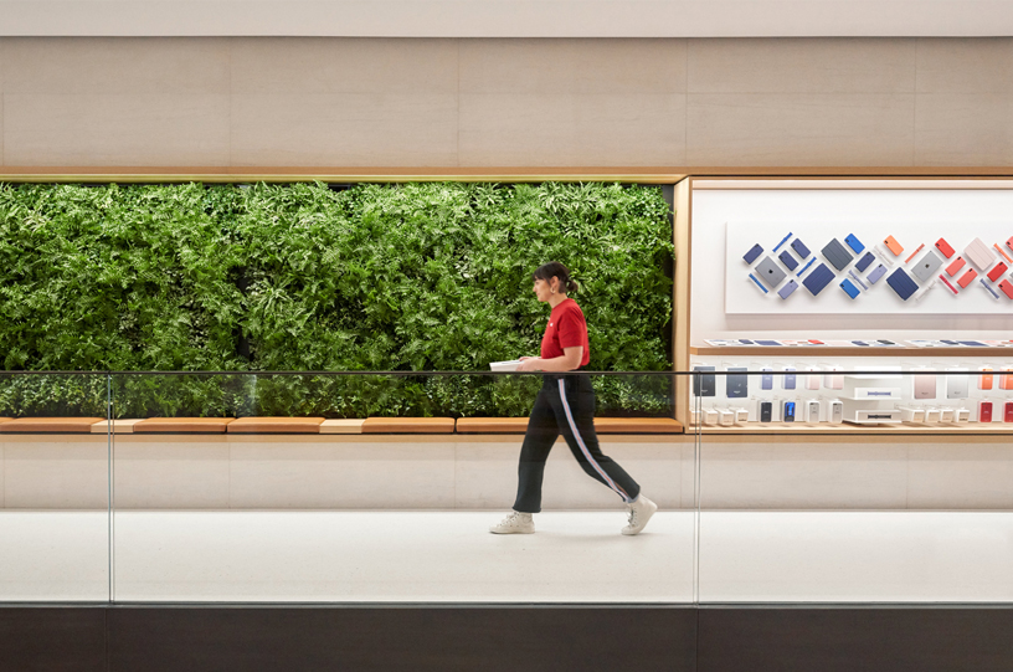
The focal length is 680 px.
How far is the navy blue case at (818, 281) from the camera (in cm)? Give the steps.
Edge pixels: (829, 268), (808, 289)
True size ≈ 24.2 cm
Size in the image = √((829 − 808)² + (289 − 268)²) = 30 px
Distance from the camera = focal length × true size / size in the image = 680 × 24.2 / 30 = 548.5 cm
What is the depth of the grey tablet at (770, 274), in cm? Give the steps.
Edge pixels: (760, 261), (780, 282)
True size ≈ 23.8 cm
Size in the image = √((780 − 760)² + (282 − 261)²) = 29 px
Distance from the camera = focal length × true size / size in the image = 680 × 23.8 / 29 = 558.1 cm
